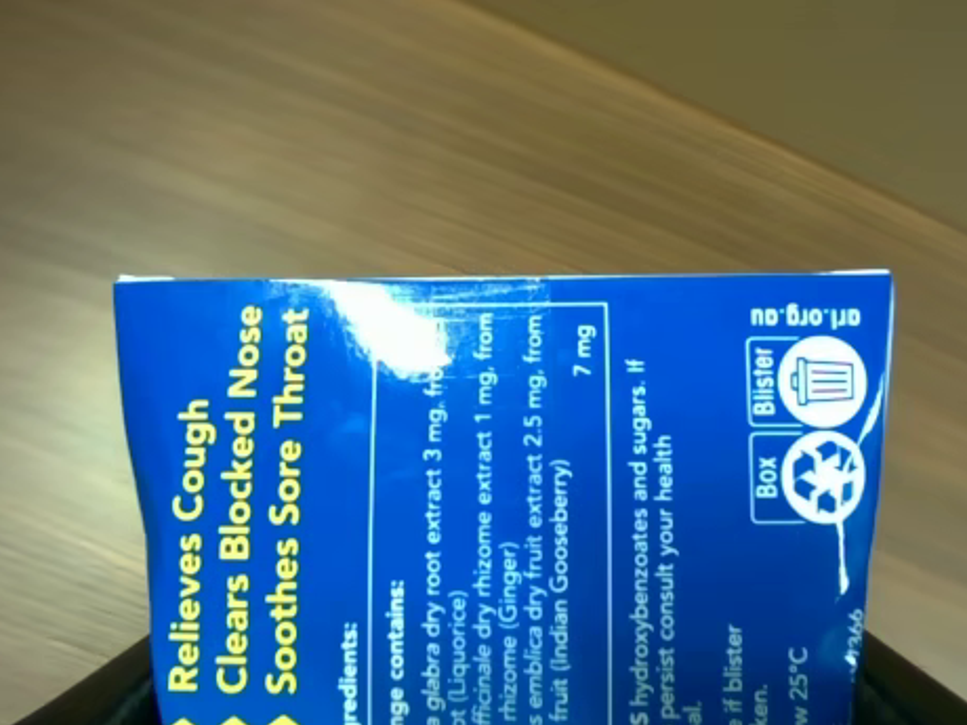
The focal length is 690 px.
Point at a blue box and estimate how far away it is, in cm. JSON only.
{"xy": [507, 488], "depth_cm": 6.7}
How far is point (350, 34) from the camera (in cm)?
40.7
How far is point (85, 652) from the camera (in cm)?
27.9
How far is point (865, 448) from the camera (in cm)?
6.7
